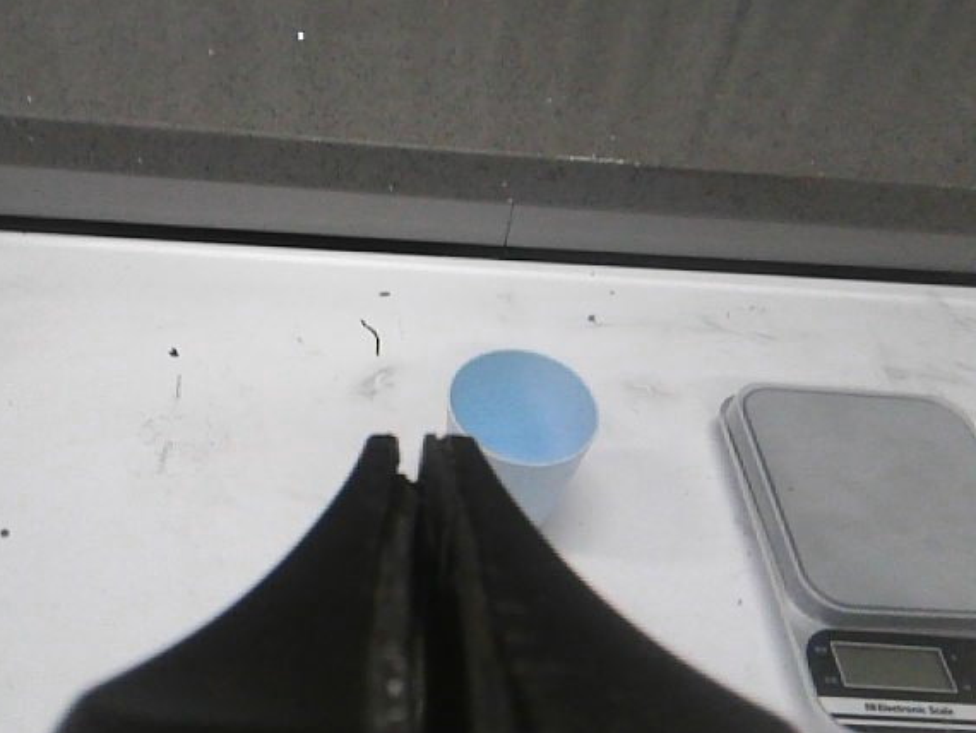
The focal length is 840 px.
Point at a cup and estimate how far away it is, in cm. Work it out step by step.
Location: (521, 403)
Edges: (475, 359), (574, 470)
Size in the image = sqrt((574 - 475)^2 + (470 - 359)^2) = 149 px
Actual size ≈ 7.9 cm
Distance = focal length * actual size / size in the image = 840 * 7.9 / 149 = 44.5 cm
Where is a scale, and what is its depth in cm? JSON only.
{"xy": [856, 480], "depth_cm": 45.5}
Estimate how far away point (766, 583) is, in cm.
44.7
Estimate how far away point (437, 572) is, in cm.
10.1
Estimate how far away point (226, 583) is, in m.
0.42
